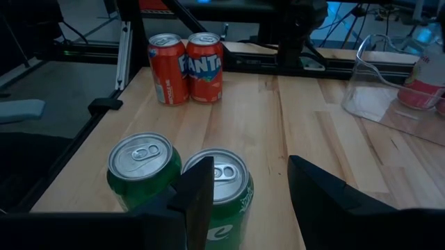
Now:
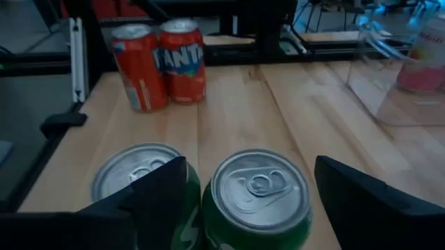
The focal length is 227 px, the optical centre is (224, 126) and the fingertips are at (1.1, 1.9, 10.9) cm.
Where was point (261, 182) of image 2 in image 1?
[216, 171]
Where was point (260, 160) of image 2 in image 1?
[221, 156]
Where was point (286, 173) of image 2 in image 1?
[236, 167]
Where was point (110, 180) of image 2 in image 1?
[121, 154]
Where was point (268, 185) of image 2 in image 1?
[221, 173]
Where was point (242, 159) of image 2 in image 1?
[210, 154]
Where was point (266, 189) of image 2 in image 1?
[218, 176]
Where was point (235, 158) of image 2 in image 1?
[205, 153]
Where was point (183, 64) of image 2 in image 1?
[202, 70]
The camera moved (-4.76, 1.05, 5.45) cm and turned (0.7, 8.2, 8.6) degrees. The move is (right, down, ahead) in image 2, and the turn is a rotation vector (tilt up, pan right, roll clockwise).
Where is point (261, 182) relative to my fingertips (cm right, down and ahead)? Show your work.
Match in image 1: (216, 171)
Lens distortion: small
Without the rotation = (216, 171) rotated by (-0.7, -8.2, -8.6) degrees = (190, 178)
Shift in x = 190 - 261 = -71 px
Pixels from centre = 190 - 224 = -34 px
Depth = (focal length × move right - pixels from centre × move ahead) / shift = (227 × (-4.76) - (-34) × 5.45) / (-71) = (-1080.52 - (-185.3)) / (-71) = -895.22 / (-71) = 12.6 cm
Right of the camera = (x - centre x) × depth / focal length = (261 - 224) × 12.6 / 227 = 2.1 cm
Down from the camera = (y - centre y) × depth / focal length = (182 - 126) × 12.6 / 227 = 3.1 cm
From the fingertips = (right, down, depth) - fingertips = (2.1, 3.1, 12.6) - (1.1, 1.9, 10.9) = (1.0, 1.2, 1.7) cm
Would closing now pinch that exact spot? maybe
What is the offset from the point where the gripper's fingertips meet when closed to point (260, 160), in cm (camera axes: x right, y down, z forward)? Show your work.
Match in image 1: (221, 156)
Lens distortion: small
Without the rotation = (221, 156) rotated by (-0.7, -8.2, -8.6) degrees = (193, 162)
Shift in x = 193 - 260 = -67 px
Pixels from centre = 193 - 224 = -31 px
Depth = (focal length × move right - pixels from centre × move ahead) / shift = (227 × (-4.76) - (-31) × 5.45) / (-67) = (-1080.52 - (-168.95)) / (-67) = -911.57 / (-67) = 13.6 cm
Right of the camera = (x - centre x) × depth / focal length = (260 - 224) × 13.6 / 227 = 2.2 cm
Down from the camera = (y - centre y) × depth / focal length = (160 - 126) × 13.6 / 227 = 2.0 cm
From the fingertips = (right, down, depth) - fingertips = (2.2, 2.0, 13.6) - (1.1, 1.9, 10.9) = (1.1, 0.1, 2.7) cm
Would closing now pinch that exact spot? no
